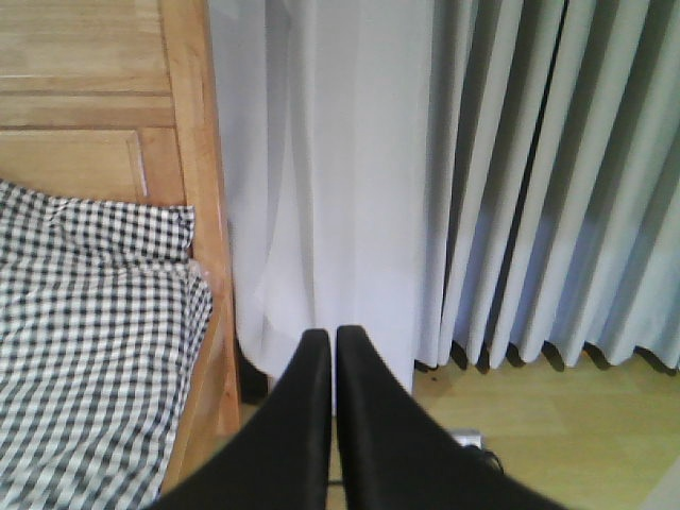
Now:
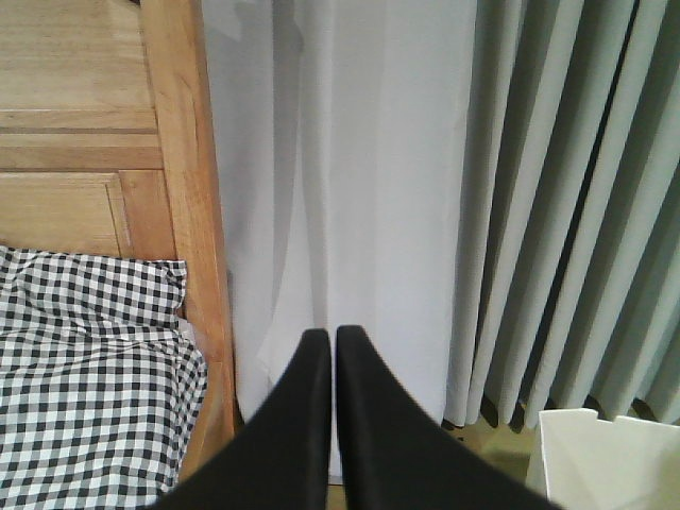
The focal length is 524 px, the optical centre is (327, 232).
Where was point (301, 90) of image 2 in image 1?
[289, 62]
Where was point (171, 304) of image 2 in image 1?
[182, 243]
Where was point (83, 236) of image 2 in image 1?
[107, 184]
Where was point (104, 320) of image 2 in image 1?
[126, 253]
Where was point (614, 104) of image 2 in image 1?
[555, 75]
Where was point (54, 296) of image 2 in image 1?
[85, 233]
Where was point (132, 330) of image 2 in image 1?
[150, 262]
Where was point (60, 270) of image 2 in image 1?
[88, 213]
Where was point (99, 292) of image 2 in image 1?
[121, 231]
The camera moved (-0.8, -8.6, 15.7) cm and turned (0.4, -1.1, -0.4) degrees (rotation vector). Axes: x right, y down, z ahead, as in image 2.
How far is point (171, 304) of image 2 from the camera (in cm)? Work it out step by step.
Same point in image 1: (182, 243)
Lens distortion: small
Without the rotation = (182, 243) rotated by (-0.4, 1.1, 0.4) degrees = (193, 246)
Parallax in y = 246 - 304 = -58 px
Pixels from centre = 246 - 232 = 14 px
Depth = (focal length * move down - pixels from centre * move ahead) / parallax = (524 * (-8.6) - 14 * 15.7) / (-58) = (-4506.4 - 219.8) / (-58) = -4726.2 / (-58) = 81.5 cm
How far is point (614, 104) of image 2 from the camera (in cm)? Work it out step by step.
Same point in image 1: (555, 75)
Lens distortion: small
Without the rotation = (555, 75) rotated by (-0.4, 1.1, 0.4) degrees = (568, 79)
Parallax in x = 568 - 614 = -46 px
Pixels from centre = 568 - 327 = 241 px
Depth = (focal length * move right - pixels from centre * move ahead) / parallax = (524 * (-0.8) - 241 * 15.7) / (-46) = (-419.2 - 3783.7) / (-46) = -4202.9 / (-46) = 91.4 cm
